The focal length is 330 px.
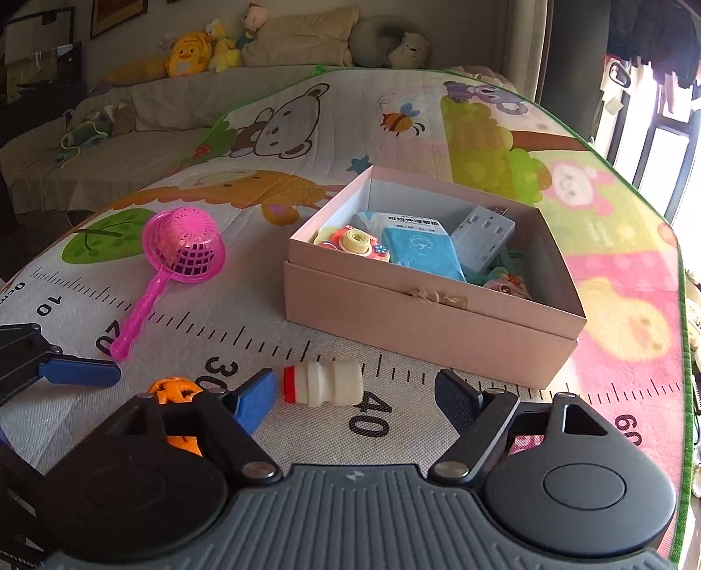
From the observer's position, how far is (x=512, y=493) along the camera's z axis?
0.05m

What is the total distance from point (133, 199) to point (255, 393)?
0.46m

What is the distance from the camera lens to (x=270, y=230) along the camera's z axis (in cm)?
34.4

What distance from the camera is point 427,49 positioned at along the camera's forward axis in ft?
3.25

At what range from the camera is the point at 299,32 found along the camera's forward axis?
1.00 metres

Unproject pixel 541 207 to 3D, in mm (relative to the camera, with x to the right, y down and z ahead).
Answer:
(255, -122, 383)

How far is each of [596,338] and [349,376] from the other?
235 millimetres

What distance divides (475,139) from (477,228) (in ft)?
0.76

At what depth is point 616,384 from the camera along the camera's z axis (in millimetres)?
202

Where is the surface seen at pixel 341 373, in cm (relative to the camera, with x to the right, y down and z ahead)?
(-0.8, 4.5, 18.7)

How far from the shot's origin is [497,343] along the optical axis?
0.19 meters

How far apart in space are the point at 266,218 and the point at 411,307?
234mm

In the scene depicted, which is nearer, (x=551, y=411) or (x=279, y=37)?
(x=551, y=411)

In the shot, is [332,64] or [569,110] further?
[332,64]

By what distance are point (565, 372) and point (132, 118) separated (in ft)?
6.47

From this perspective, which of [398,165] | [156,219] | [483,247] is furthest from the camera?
[398,165]

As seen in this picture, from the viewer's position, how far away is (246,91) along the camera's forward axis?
43.36 inches

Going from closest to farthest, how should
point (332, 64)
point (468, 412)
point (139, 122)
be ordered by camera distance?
point (468, 412), point (332, 64), point (139, 122)

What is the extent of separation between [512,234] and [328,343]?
0.24m

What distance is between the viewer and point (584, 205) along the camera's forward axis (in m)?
0.36

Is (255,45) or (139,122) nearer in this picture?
(255,45)

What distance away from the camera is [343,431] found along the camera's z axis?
0.17 meters

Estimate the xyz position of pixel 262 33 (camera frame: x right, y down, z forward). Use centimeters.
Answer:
(-39.7, -112.4, 102.1)
